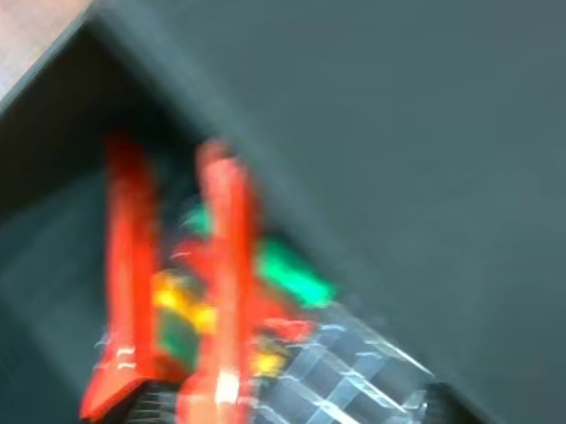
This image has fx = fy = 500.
Q: From the camera, how far is the spot at pixel (303, 113)?
[A] 17 cm
[B] 11 cm
A: B
Q: how far behind the spot at pixel (201, 71), depth-wise, is the spot at pixel (138, 289)?
[A] 25 cm
[B] 5 cm
[C] 12 cm
A: B
Q: Length of the straight line joining the spot at pixel (497, 47) and the spot at pixel (562, 397)?
[A] 4 cm
[B] 8 cm
A: B
